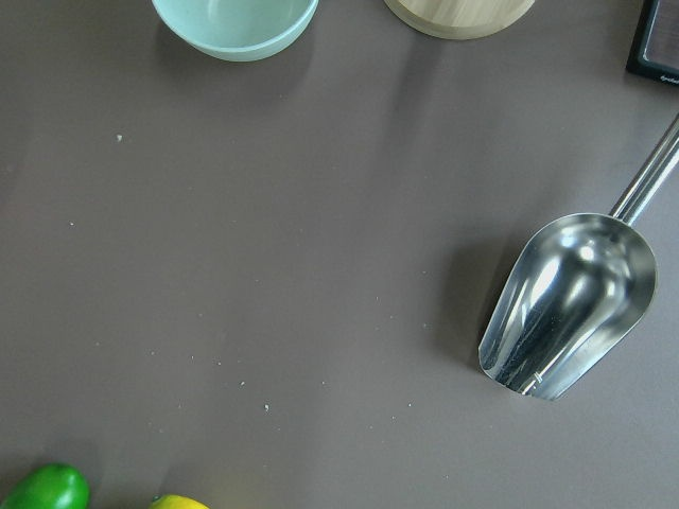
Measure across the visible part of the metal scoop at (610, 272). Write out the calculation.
Physical size ≈ 9.0 cm
Endpoints: (557, 219), (646, 308)
Apparent size = sqrt((646 - 557)^2 + (308 - 219)^2) = 126 px
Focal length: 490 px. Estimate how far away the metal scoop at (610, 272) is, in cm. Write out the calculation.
Distance = focal length * physical size / apparent size = 490 * 9.0 / 126 = 35.0 cm
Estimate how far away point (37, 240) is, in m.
0.408
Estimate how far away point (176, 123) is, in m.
0.414
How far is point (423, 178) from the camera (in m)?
0.404
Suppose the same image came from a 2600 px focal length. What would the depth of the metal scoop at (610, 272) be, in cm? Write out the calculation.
Distance = focal length * physical size / apparent size = 2600 * 9.0 / 126 = 185.7 cm
